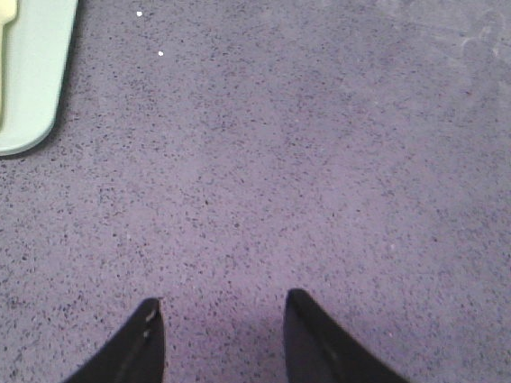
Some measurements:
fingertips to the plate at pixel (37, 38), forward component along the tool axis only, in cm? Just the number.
27.9
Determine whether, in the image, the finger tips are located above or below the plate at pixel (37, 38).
below
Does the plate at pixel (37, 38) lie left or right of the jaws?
left
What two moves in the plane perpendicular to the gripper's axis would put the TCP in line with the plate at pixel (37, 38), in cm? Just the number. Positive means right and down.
[-14.9, -7.1]
